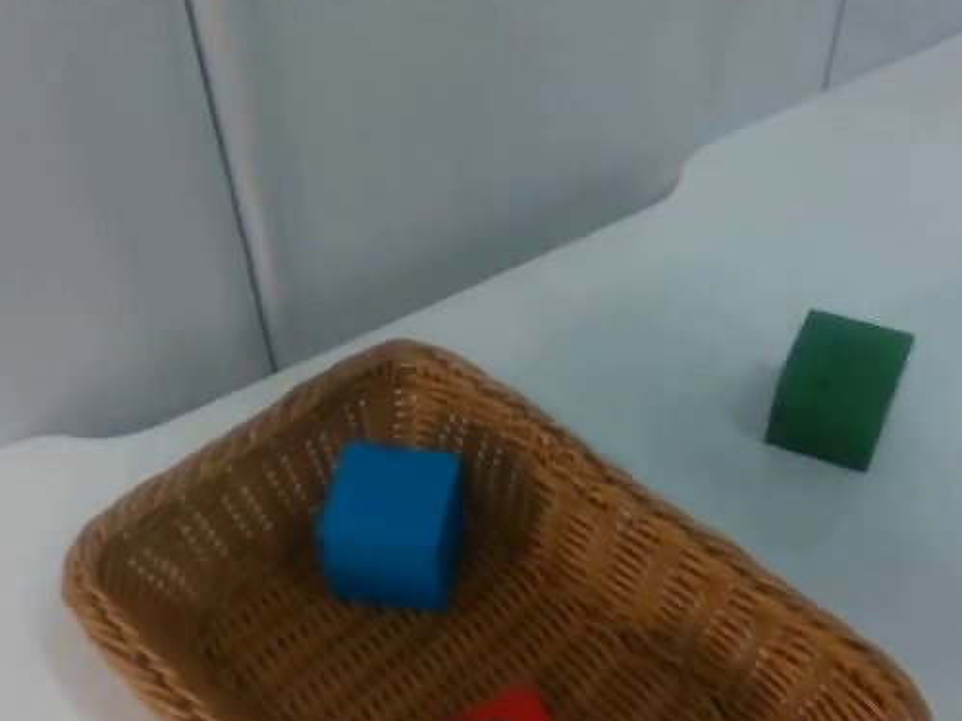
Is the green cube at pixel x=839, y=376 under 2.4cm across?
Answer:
no
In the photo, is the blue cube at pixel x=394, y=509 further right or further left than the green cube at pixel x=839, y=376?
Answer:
left
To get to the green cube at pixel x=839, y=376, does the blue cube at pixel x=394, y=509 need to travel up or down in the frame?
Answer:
up
